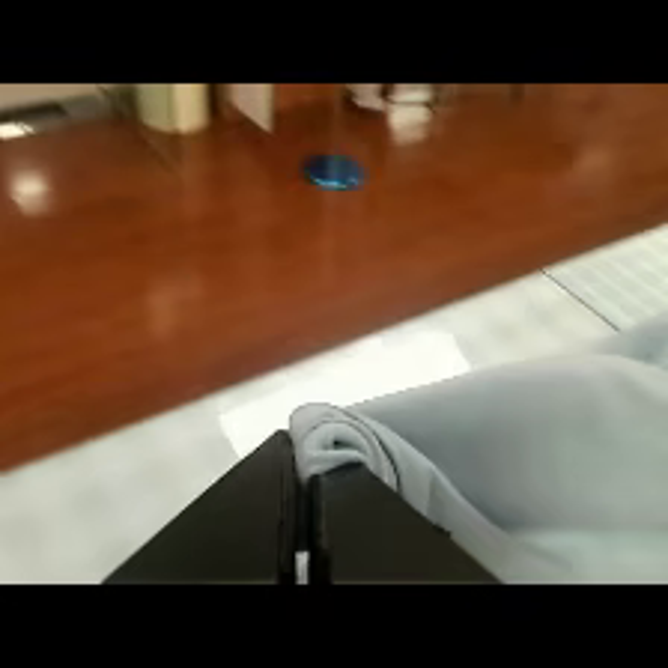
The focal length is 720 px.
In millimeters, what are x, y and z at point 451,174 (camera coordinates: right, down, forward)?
(270, -329, 1377)

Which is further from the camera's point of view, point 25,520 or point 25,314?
point 25,314

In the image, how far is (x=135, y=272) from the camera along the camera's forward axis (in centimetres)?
107.5

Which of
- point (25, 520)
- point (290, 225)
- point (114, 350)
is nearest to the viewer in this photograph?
point (25, 520)

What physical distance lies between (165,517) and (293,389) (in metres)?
0.241

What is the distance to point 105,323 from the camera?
3.243ft

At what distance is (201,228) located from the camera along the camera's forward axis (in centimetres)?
117.2

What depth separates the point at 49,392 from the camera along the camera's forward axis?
889 mm

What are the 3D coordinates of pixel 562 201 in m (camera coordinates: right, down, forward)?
(0.470, -0.270, 1.340)

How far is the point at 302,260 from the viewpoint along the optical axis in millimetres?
1133

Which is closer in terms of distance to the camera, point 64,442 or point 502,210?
point 64,442

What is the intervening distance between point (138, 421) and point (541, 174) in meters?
0.958

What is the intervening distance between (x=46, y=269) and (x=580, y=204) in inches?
37.40

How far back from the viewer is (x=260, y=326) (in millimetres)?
1011

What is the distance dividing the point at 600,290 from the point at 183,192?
28.09 inches

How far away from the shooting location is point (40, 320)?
3.218 feet

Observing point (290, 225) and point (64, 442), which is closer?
point (64, 442)

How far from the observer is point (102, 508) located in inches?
30.59

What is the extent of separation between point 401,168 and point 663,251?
490mm

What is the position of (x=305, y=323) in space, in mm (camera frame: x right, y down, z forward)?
(-8, -31, 1025)

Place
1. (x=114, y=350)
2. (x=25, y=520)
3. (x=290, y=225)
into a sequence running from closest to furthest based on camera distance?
(x=25, y=520) < (x=114, y=350) < (x=290, y=225)

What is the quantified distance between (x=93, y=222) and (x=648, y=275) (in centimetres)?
91.2

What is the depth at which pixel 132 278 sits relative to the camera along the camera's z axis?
3.489ft
